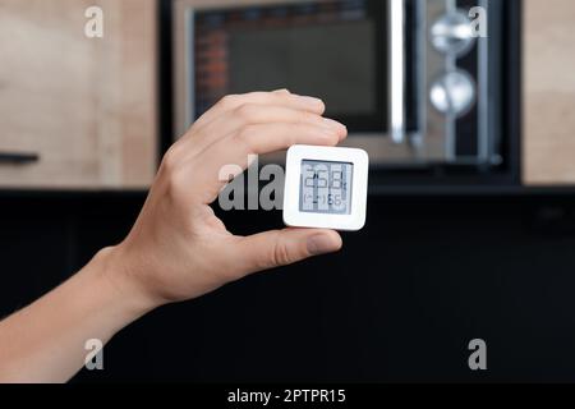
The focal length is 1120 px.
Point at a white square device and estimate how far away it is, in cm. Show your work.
Position in the image: (326, 188)
Edges: (286, 171), (366, 203)
Size in pixels = sqrt((366 - 286)**2 + (203 - 171)**2) = 86 px
Real size ~ 4.4 cm
Depth = focal length * real size / size in pixels = 1120 * 4.4 / 86 = 57.3 cm
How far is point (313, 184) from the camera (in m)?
0.582
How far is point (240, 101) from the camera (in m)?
0.545
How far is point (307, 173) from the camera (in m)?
0.578
